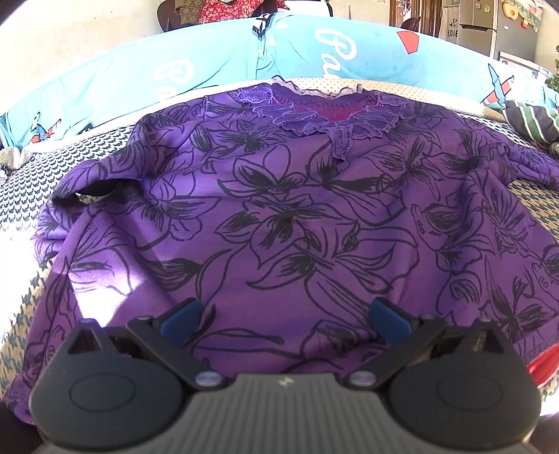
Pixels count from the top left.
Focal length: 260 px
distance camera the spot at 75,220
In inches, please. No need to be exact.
Roughly 6 inches

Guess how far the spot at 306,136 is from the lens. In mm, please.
Roughly 289 millimetres

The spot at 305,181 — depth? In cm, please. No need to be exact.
Roughly 24 centimetres

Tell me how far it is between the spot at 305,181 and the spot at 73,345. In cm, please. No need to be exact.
Roughly 22 centimetres

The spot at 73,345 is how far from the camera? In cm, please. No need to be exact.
Roughly 6 centimetres

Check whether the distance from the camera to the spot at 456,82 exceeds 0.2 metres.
Yes

